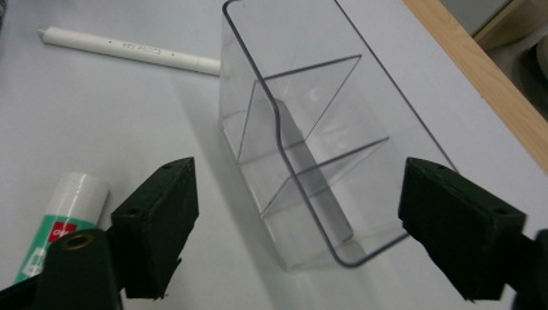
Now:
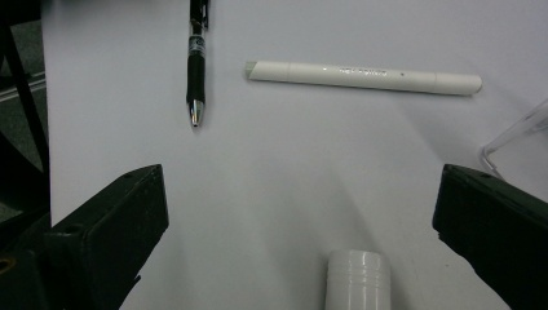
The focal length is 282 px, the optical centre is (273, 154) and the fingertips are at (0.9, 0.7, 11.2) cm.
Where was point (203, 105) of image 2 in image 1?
out of view
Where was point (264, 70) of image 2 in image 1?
[56, 35]
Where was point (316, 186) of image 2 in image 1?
[82, 133]
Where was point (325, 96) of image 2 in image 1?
[112, 65]
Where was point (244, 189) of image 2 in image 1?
[15, 132]
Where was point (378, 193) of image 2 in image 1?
[132, 141]
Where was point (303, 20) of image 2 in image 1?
out of view
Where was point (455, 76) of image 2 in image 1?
[210, 60]
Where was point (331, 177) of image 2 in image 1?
[97, 128]
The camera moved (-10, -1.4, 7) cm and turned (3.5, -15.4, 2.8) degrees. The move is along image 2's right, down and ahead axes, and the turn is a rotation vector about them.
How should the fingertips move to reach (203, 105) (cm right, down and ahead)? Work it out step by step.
Match in image 1: out of view, so can't triangulate
Depth by eye ≈ 17.9 cm
Right of the camera = (x - centre x) × depth / focal length = (203 - 273) × 17.9 / 282 = -4.4 cm
Down from the camera = (y - centre y) × depth / focal length = (105 - 154) × 17.9 / 282 = -3.1 cm
Offset = (right, down, depth) - fingertips = (-4.4, -3.1, 17.9) - (0.9, 0.7, 11.2) = (-5.3, -3.8, 6.7) cm
Between the fingers? no
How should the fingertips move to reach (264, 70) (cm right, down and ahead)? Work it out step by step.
Match in image 1: (56, 35)
Lens distortion: small
Corrected for the turn = (56, 35) rotated by (-3.5, 15.4, -2.8) degrees = (157, 78)
Disparity in x = 157 - 264 = -107 px
Pixels from centre = 157 - 273 = -116 px
Depth = (focal length × move right - pixels from centre × move ahead) / disparity = (282 × (-10) - (-116) × 7) / (-107) = (-2820 - (-812)) / (-107) = -2008 / (-107) = 18.8 cm
Right of the camera = (x - centre x) × depth / focal length = (264 - 273) × 18.8 / 282 = -0.6 cm
Down from the camera = (y - centre y) × depth / focal length = (70 - 154) × 18.8 / 282 = -5.6 cm
Offset = (right, down, depth) - fingertips = (-0.6, -5.6, 18.8) - (0.9, 0.7, 11.2) = (-1.5, -6.3, 7.6) cm
Between the fingers? no
